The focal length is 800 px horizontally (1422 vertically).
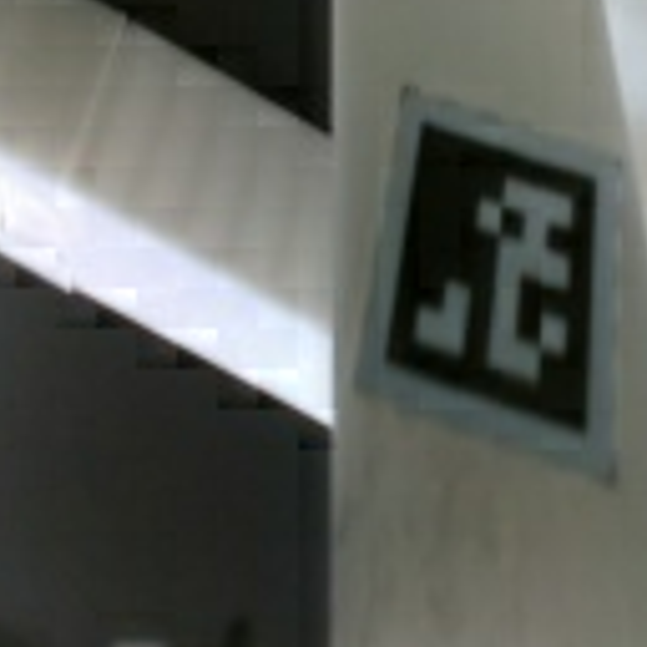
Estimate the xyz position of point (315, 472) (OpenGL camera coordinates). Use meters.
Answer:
(-0.002, -0.026, -0.255)

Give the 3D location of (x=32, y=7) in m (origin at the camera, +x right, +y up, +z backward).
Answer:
(-0.063, 0.039, -0.185)

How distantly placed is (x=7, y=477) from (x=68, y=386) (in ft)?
0.188

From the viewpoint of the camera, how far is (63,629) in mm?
368

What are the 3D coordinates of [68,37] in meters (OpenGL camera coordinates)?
(-0.055, 0.035, -0.183)

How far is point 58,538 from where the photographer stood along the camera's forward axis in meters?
0.327

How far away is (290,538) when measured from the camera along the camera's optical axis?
27.9 centimetres

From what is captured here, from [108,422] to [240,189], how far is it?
0.116m

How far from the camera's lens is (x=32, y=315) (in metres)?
0.257

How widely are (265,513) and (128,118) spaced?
0.116m

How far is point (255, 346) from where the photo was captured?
178 mm

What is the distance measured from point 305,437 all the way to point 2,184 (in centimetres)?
10.0

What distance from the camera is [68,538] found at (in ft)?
1.064

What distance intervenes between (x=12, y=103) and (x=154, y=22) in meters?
0.031

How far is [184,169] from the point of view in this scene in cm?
17.7

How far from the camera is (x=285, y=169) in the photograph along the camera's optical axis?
0.181 m

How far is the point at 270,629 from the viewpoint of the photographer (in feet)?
1.036
